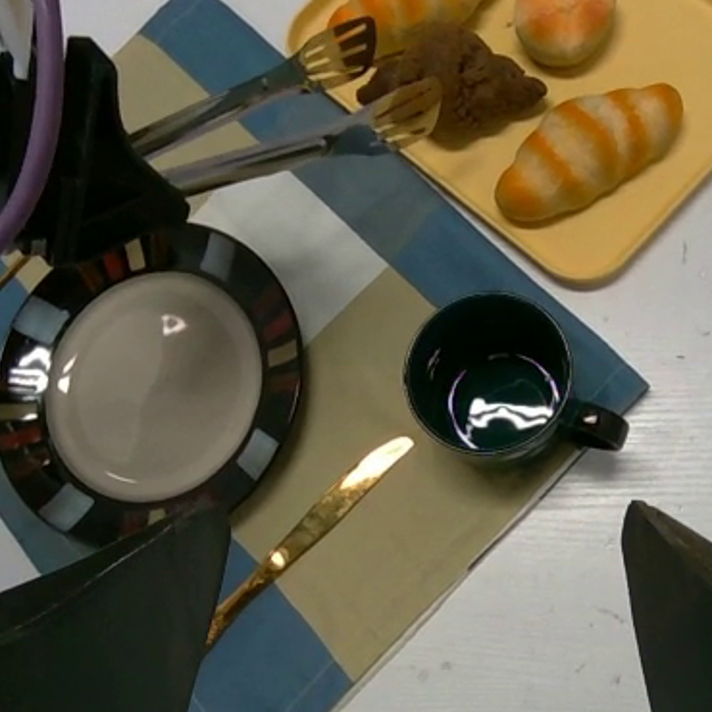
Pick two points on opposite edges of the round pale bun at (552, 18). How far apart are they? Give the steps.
Actual size ≈ 6.7 cm
Opposite edges: (512, 18), (614, 18)
Size in pixels = 614 - 512 = 102 px
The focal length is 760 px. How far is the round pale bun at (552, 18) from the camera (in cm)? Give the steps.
Distance = focal length * actual size / size in pixels = 760 * 6.7 / 102 = 49.9 cm
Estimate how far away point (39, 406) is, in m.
0.51
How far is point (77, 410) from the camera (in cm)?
51.4
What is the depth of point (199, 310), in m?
0.51
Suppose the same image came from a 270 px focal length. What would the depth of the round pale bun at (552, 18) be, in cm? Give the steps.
Distance = focal length * actual size / size in pixels = 270 * 6.7 / 102 = 17.7 cm
